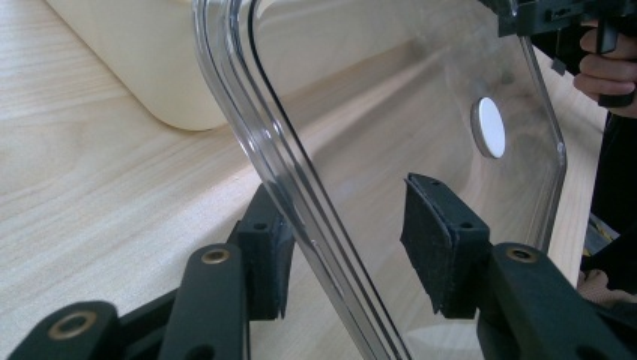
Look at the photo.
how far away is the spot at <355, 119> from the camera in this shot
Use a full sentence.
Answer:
The spot at <355, 119> lies at roughly 22.0 cm from the camera.
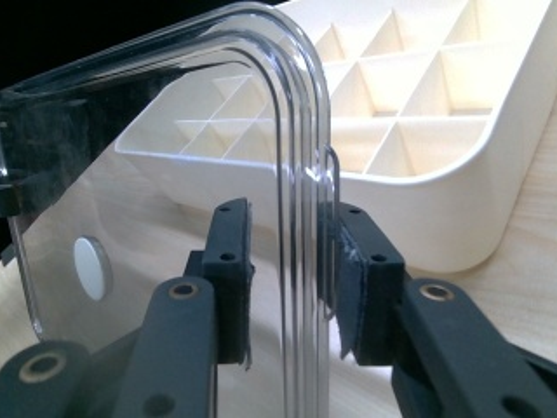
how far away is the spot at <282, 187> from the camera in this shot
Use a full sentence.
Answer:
The spot at <282, 187> lies at roughly 9.3 cm from the camera.
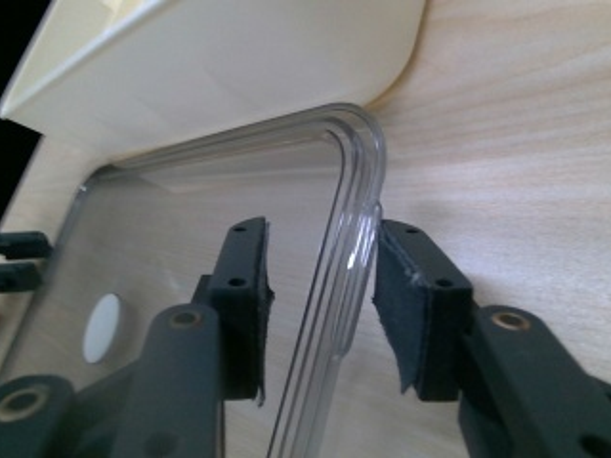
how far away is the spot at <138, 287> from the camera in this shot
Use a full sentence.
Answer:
The spot at <138, 287> lies at roughly 22.2 cm from the camera.
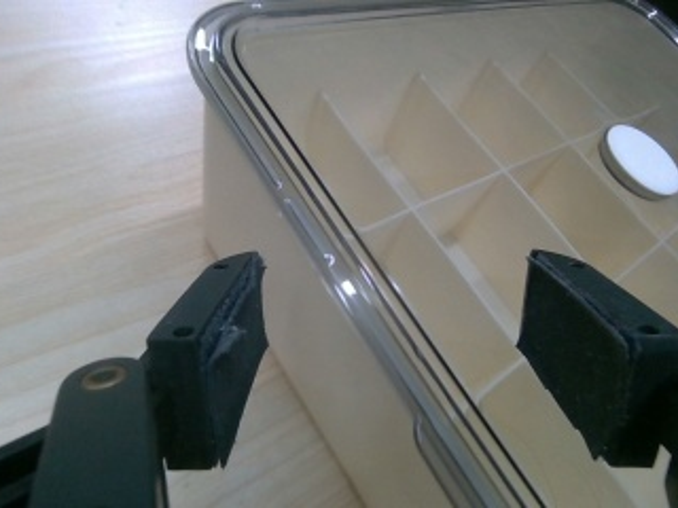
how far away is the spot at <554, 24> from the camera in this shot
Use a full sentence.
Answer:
The spot at <554, 24> lies at roughly 25.9 cm from the camera.
